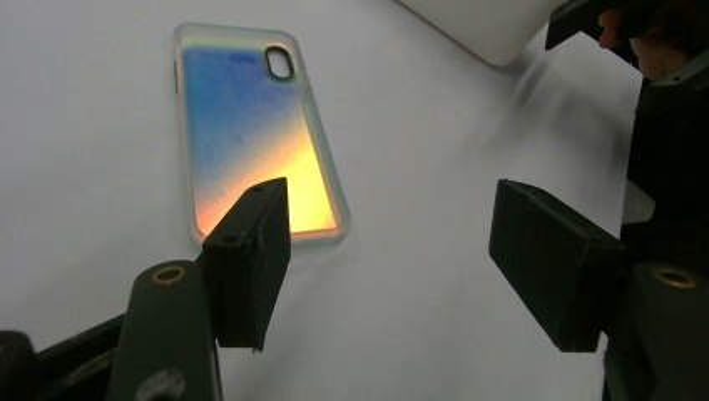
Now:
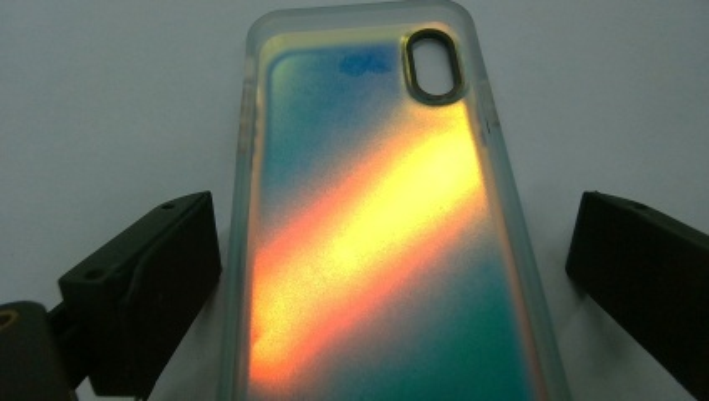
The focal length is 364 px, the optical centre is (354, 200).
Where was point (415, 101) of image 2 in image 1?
[270, 79]
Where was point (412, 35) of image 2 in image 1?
[267, 48]
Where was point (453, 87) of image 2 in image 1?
[289, 74]
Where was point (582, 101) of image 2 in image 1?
[350, 87]
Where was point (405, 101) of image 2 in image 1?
[265, 78]
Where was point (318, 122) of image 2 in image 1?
[218, 83]
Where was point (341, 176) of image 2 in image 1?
[234, 109]
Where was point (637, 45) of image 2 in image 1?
[375, 67]
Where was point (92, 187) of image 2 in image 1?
[77, 104]
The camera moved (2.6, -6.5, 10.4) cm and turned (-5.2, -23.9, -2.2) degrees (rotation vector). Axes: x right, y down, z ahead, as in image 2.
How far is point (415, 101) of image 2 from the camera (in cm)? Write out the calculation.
In image 1: (270, 79)
Lens distortion: small
With the camera's turn undone = (270, 79) rotated by (5.2, 23.9, 2.2) degrees = (430, 41)
Parallax in y = 41 - 101 = -60 px
Pixels from centre = 41 - 200 = -159 px
Depth = (focal length · move down - pixels from centre · move ahead) / parallax = (364 · (-6.5) - (-159) · 10.4) / (-60) = (-2366 - (-1653.6)) / (-60) = -712.4 / (-60) = 11.9 cm
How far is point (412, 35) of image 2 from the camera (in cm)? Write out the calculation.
In image 1: (267, 48)
Lens distortion: small
With the camera's turn undone = (267, 48) rotated by (5.2, 23.9, 2.2) degrees = (428, 8)
Parallax in y = 8 - 35 = -27 px
Pixels from centre = 8 - 200 = -192 px
Depth = (focal length · move down - pixels from centre · move ahead) / parallax = (364 · (-6.5) - (-192) · 10.4) / (-27) = (-2366 - (-1996.8)) / (-27) = -369.2 / (-27) = 13.7 cm
